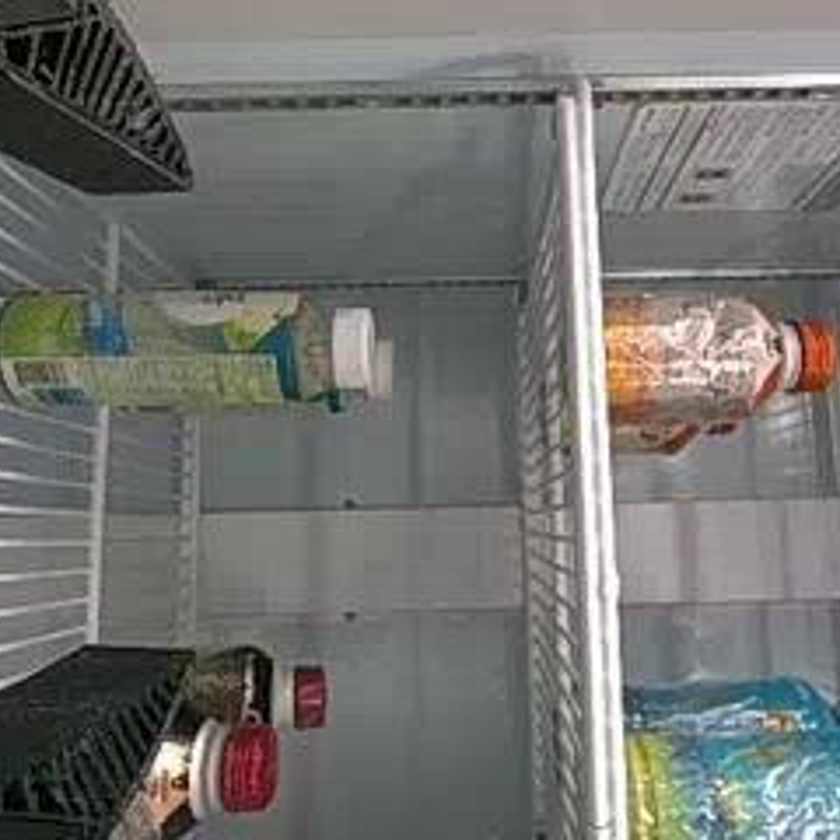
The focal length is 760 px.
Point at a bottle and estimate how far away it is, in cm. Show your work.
Location: (180, 351)
Opposite edges: (190, 292), (190, 411)
Size in pixels = 411 - 292 = 119 px
True size ~ 5.8 cm
Depth = focal length * true size / size in pixels = 760 * 5.8 / 119 = 37.0 cm
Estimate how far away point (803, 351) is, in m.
0.38
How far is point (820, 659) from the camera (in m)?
0.64
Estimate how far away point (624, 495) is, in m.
0.66
